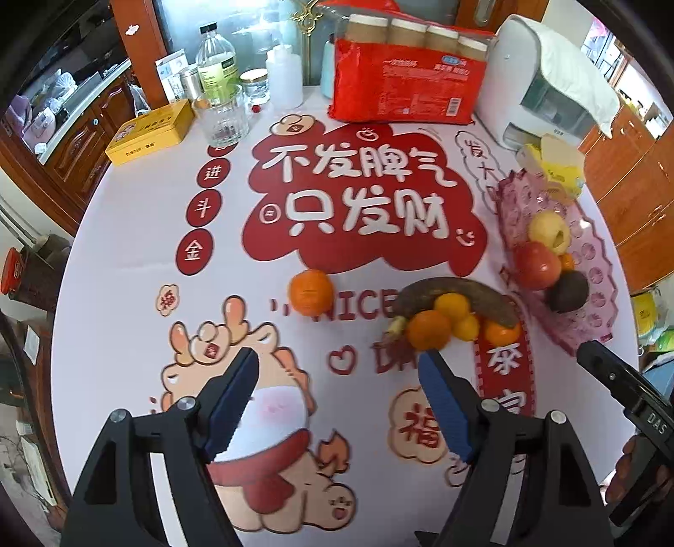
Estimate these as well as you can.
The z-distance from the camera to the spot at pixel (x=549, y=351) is 257 mm.
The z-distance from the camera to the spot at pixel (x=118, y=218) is 302 mm.
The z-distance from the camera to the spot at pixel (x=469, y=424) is 62 mm.
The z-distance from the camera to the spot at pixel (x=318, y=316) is 250 mm.
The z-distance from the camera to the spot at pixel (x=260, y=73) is 342 mm.
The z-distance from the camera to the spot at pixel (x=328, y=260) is 287 mm.
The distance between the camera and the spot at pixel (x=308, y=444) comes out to 220 mm.
